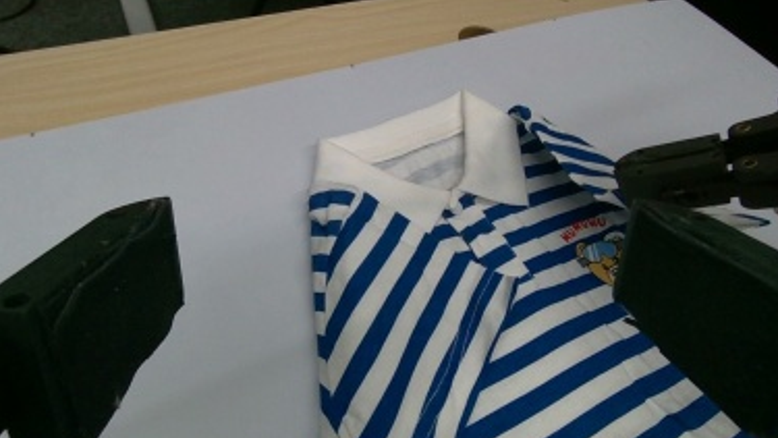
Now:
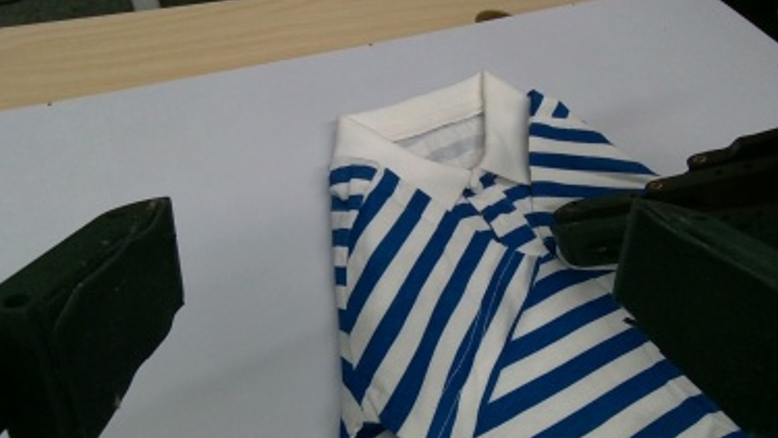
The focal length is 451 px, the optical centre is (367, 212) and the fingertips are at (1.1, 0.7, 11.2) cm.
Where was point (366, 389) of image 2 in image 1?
[343, 416]
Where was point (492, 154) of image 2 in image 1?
[472, 174]
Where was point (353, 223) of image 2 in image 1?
[332, 248]
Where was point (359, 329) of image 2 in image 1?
[337, 356]
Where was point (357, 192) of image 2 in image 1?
[336, 218]
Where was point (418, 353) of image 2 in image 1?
[395, 380]
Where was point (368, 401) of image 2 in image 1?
[344, 429]
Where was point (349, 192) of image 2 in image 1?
[328, 217]
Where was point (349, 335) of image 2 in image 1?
[327, 362]
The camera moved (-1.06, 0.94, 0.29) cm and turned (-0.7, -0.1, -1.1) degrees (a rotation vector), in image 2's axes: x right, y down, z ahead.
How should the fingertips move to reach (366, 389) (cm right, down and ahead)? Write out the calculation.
Same point in image 1: (343, 416)
Lens distortion: small
Without the rotation = (343, 416) rotated by (0.7, 0.1, 1.1) degrees = (340, 409)
Disparity in x = 340 - 366 = -26 px
Pixels from centre = 340 - 367 = -27 px
Depth = (focal length * move right - pixels from centre * move ahead) / disparity = (451 * (-1.06) - (-27) * 0.29) / (-26) = (-478.06 - (-7.83)) / (-26) = -470.23 / (-26) = 18.1 cm
Right of the camera = (x - centre x) * depth / focal length = (366 - 367) * 18.1 / 451 = 0.0 cm
Down from the camera = (y - centre y) * depth / focal length = (389 - 212) * 18.1 / 451 = 7.1 cm
Offset = (right, down, depth) - fingertips = (0.0, 7.1, 18.1) - (1.1, 0.7, 11.2) = (-1.1, 6.4, 6.9) cm
If I closed now, would that point be between the fingertips? no
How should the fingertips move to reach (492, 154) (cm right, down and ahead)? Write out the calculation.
Same point in image 1: (472, 174)
Lens distortion: small, but the point shifts too little to triangulate reliably
Depth by eye: about 26.2 cm
Right of the camera = (x - centre x) * depth / focal length = (492 - 367) * 26.2 / 451 = 7.3 cm
Down from the camera = (y - centre y) * depth / focal length = (154 - 212) * 26.2 / 451 = -3.4 cm
Offset = (right, down, depth) - fingertips = (7.3, -3.4, 26.2) - (1.1, 0.7, 11.2) = (6.2, -4.1, 15.0) cm
If I closed now, would that point be between the fingertips? no
